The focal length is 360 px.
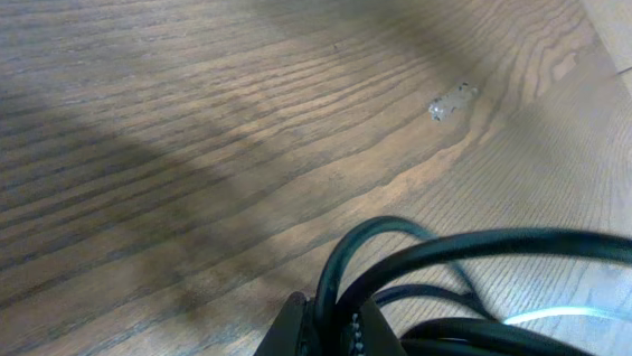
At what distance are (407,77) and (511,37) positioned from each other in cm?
21.7

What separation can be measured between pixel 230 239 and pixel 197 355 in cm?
5.1

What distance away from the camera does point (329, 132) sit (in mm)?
223

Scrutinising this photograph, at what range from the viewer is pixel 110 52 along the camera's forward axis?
16.9cm

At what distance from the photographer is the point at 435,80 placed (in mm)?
301

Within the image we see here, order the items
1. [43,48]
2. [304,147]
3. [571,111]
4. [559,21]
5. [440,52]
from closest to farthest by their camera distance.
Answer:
[43,48] < [304,147] < [440,52] < [571,111] < [559,21]

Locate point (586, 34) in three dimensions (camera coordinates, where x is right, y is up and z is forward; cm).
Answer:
(43.9, 23.3, 56.9)

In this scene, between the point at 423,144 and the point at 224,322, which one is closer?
the point at 224,322

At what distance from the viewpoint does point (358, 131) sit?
23.6 cm

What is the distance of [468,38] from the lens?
352 mm

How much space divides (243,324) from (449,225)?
6.33 inches

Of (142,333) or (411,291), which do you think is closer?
(142,333)

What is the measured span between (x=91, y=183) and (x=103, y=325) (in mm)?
56

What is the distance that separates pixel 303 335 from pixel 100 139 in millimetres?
129

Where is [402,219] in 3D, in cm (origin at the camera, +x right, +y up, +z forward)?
(5.6, -2.7, 23.2)

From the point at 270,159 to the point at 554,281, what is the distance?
28.0 centimetres

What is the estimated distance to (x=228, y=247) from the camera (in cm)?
17.0

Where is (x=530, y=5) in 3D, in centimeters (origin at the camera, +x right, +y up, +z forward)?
(28.8, 23.2, 47.5)

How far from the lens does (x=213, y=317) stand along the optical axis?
0.16 m

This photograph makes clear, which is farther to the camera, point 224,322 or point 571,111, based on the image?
point 571,111

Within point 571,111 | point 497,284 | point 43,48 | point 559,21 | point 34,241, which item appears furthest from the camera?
point 559,21

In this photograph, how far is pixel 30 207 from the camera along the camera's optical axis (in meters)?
0.14

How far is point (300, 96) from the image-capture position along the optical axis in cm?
21.9
